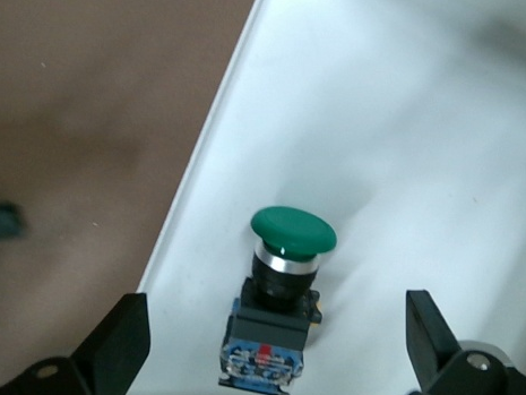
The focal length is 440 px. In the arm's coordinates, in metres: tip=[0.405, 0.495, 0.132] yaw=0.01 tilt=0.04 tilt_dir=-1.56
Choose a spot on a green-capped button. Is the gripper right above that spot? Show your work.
Green-capped button: pixel (294, 234)
Where the gripper would land: (281, 261)
Error right in the image ≈ 0.006 m
Error up in the image ≈ 0.011 m
Image right, in the arm's axes = (cos(yaw), sin(yaw)) = (cos(0.01), sin(0.01)) = (1.000, 0.010)
Image up, in the arm's axes = (-sin(yaw), cos(yaw)) = (-0.010, 1.000)
Move = error right · image right + error up · image up = 0.006 · (1.000, 0.010) + 0.011 · (-0.010, 1.000) = (0.006, 0.011) m
Target = tip + move = (0.405, 0.495) + (0.006, 0.011) = (0.411, 0.506) m
Distance to move = √(0.006² + 0.011²) = 0.013 m
Lined up (within 0.02 m)? 0.013 < 0.02, so yes
